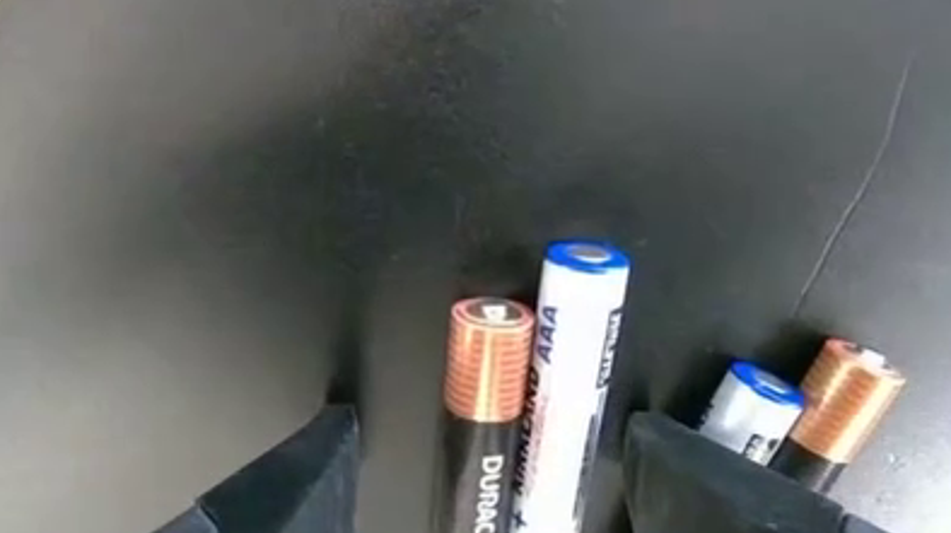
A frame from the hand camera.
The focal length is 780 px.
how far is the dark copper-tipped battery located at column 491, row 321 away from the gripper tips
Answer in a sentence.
Measured from the fingertips, the dark copper-tipped battery located at column 491, row 321 is 24 millimeters away.

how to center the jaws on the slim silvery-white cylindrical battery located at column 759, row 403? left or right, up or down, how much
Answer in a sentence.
To face the slim silvery-white cylindrical battery located at column 759, row 403 head-on, the hand should translate 32 millimeters to the right and 12 millimeters up.

